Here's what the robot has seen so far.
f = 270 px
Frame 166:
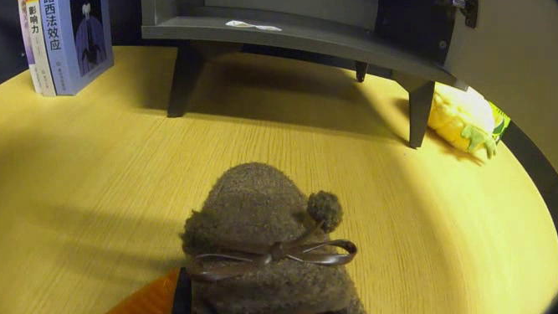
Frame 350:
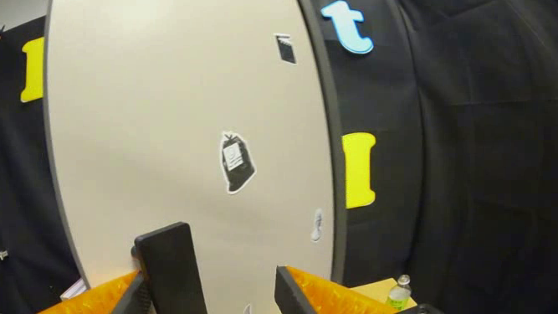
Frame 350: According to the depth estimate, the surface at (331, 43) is 87 centimetres from the camera.
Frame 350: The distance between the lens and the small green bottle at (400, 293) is 54 centimetres.
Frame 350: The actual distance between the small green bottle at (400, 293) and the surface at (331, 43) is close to 88 centimetres.
